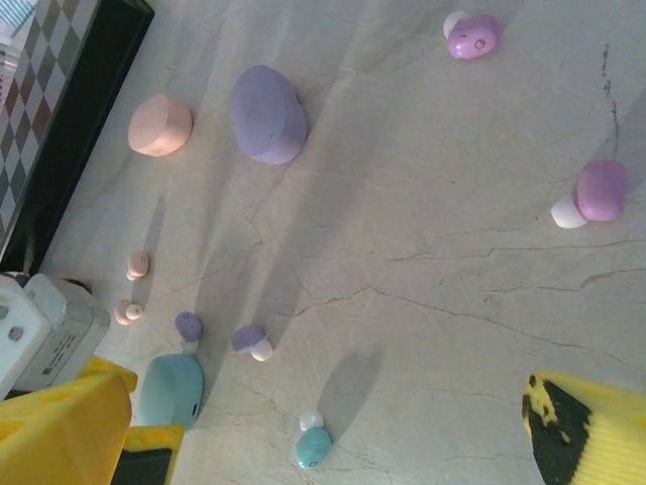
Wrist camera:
Prompt: Is the part of the pink rounded case at 159,125 lost if only the right half of the frame is kept?
Response: yes

Prompt: With 12 o'clock as straight ahead, which is closer to the direction of the pink rounded case at 159,125 for a viewer in front of the camera looking back at it: 3 o'clock or 9 o'clock?
Response: 3 o'clock

